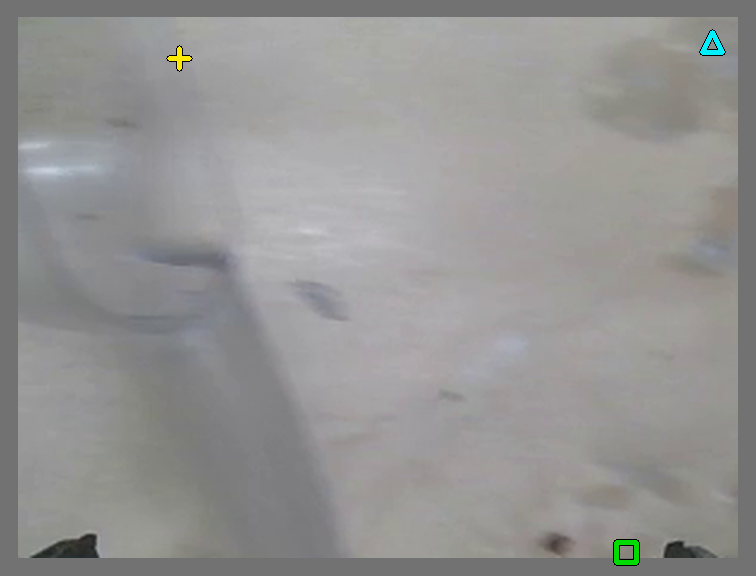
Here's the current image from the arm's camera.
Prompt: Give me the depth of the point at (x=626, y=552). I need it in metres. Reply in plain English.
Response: Roughly 0.307m.

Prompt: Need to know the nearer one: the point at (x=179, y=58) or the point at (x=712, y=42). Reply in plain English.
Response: The point at (x=179, y=58) sits closer.

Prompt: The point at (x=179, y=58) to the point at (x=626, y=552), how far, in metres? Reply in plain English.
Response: Approximately 0.196m.

